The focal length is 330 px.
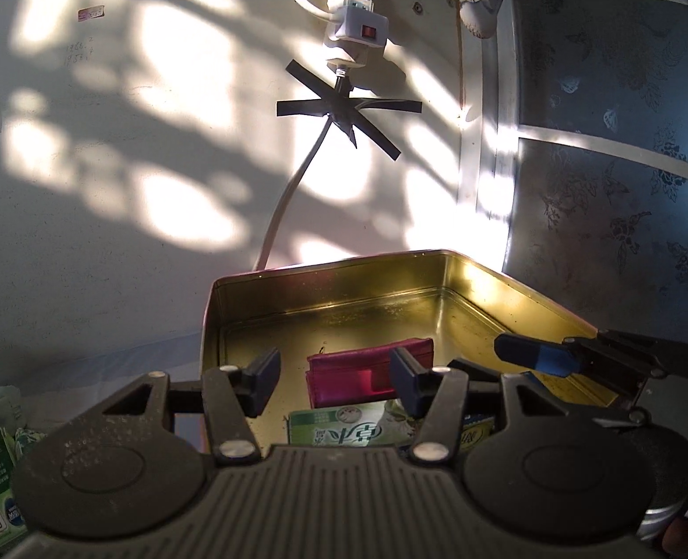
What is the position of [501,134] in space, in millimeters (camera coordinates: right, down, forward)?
(279, -254, 491)

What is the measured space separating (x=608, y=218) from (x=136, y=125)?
0.630 metres

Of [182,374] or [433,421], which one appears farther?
[182,374]

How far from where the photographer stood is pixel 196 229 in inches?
13.41

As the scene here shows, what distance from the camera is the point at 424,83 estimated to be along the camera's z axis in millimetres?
440

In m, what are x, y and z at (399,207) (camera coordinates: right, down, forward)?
(0.087, -0.111, 0.497)

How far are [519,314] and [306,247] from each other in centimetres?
27.6

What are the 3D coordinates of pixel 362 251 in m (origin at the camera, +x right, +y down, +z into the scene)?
(0.028, -0.041, 0.486)

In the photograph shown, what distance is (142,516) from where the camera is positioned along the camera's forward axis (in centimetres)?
3.7

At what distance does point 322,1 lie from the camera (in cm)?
30.6

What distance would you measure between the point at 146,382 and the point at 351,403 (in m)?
0.174

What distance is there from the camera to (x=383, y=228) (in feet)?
1.611

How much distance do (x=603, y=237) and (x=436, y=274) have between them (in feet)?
0.943

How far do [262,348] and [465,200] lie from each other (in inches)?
17.03

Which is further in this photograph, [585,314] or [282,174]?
[585,314]

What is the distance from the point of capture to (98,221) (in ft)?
0.890

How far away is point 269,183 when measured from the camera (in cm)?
37.1

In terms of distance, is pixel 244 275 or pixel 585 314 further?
pixel 585 314

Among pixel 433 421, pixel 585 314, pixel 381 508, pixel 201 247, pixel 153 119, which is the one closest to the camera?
pixel 381 508

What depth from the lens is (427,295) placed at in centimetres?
44.0

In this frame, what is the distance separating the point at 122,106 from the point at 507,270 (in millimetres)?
643

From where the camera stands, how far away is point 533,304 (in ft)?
0.977

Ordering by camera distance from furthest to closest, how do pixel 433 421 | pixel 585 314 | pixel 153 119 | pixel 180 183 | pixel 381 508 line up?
1. pixel 585 314
2. pixel 180 183
3. pixel 153 119
4. pixel 433 421
5. pixel 381 508
